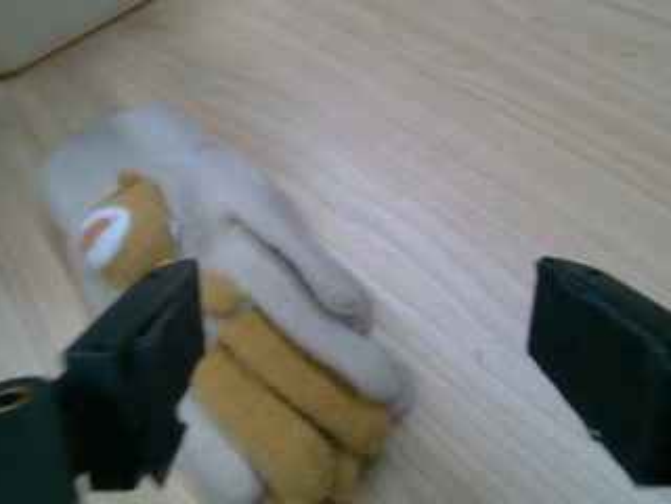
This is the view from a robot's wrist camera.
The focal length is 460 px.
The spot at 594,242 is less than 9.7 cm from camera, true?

no

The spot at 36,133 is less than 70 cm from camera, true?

yes

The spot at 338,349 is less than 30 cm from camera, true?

yes

